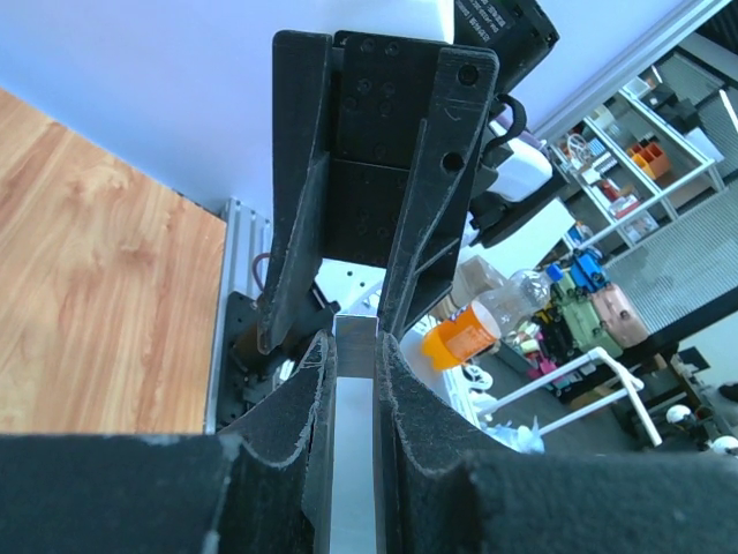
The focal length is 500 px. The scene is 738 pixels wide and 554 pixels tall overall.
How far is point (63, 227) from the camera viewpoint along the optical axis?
53.6 centimetres

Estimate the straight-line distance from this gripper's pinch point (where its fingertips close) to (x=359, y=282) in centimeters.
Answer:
41.3

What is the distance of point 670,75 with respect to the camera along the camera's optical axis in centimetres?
481.0

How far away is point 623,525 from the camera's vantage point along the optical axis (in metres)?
0.031

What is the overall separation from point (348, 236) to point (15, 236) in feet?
1.395

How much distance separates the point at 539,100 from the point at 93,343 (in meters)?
0.714

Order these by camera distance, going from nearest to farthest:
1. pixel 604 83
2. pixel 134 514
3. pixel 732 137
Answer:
pixel 134 514
pixel 604 83
pixel 732 137

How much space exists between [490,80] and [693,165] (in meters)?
5.075

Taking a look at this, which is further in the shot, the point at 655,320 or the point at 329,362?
the point at 655,320

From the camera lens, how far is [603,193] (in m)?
4.654

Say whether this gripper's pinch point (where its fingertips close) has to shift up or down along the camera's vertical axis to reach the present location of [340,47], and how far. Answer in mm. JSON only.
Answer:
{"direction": "up", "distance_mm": 112}

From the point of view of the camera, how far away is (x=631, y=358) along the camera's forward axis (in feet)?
14.133

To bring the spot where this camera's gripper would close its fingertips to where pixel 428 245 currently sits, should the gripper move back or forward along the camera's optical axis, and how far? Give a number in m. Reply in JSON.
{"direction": "forward", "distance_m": 0.059}

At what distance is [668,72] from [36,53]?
5.610 m

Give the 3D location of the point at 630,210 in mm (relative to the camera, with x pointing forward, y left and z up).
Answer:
(4493, -2338, 593)

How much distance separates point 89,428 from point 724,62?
576.2 cm

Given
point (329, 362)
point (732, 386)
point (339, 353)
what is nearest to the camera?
point (329, 362)

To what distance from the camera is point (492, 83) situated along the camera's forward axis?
18.7 cm

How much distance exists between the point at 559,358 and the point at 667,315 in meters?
0.989

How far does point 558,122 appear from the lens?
0.823 metres

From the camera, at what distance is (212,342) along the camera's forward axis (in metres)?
0.600

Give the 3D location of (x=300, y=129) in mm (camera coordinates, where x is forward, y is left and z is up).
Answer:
(193, 27, 57)

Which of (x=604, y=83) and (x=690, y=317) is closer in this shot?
(x=604, y=83)

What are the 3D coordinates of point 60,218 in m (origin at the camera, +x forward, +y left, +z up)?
(0.540, 0.340, 0.064)

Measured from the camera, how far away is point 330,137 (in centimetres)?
21.2

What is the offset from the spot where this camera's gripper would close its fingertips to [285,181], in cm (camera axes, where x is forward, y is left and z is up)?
(4.2, 2.8, 5.5)

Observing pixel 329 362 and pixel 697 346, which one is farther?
pixel 697 346
